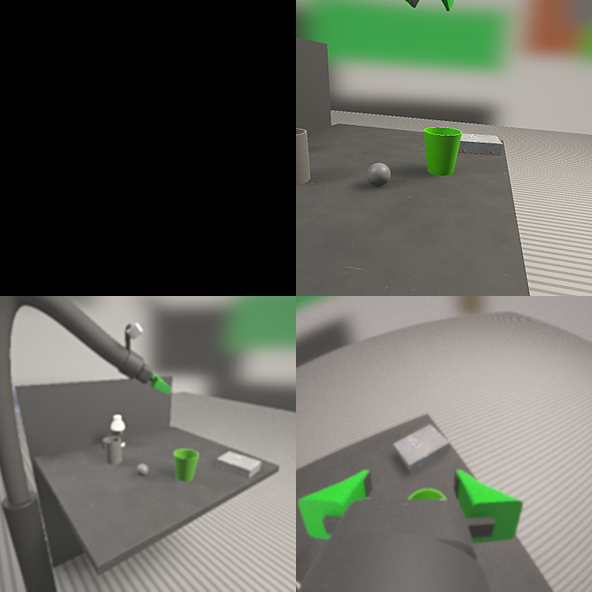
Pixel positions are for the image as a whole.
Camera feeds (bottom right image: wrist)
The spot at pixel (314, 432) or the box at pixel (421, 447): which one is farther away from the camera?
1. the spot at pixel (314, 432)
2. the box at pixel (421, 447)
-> 1
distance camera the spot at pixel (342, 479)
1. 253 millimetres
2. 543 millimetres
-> 2
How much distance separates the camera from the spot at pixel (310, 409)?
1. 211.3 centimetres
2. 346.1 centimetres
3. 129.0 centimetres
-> 1
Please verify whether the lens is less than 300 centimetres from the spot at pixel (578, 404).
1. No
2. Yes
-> 2
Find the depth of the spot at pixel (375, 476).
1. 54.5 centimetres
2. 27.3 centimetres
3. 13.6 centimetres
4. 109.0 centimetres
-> 1
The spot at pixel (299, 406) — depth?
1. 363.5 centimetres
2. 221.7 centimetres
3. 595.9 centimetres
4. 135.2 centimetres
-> 2
